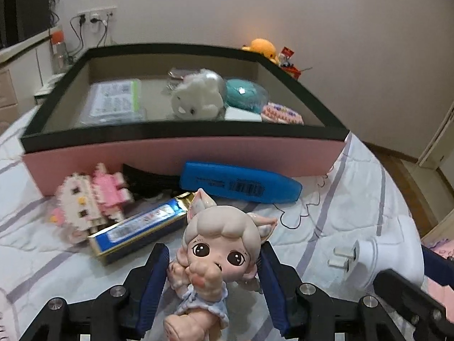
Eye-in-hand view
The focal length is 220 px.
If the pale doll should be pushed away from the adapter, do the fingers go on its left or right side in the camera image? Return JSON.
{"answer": "right"}
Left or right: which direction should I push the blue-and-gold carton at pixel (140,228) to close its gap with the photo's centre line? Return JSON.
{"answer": "right"}
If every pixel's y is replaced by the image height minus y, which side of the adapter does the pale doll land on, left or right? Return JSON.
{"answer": "left"}
